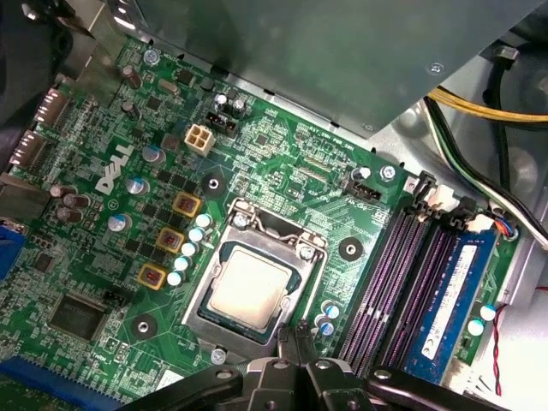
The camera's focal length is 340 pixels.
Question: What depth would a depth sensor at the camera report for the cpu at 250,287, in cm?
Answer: It's roughly 15.8 cm from the lens.

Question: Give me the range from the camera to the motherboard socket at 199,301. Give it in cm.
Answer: It's 15.7 cm away.

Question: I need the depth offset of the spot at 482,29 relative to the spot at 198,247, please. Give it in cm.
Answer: -7.2 cm.

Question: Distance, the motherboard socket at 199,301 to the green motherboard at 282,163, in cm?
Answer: The distance is about 7.8 cm.

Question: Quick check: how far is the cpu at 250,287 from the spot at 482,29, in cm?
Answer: Roughly 12.8 cm in a straight line.

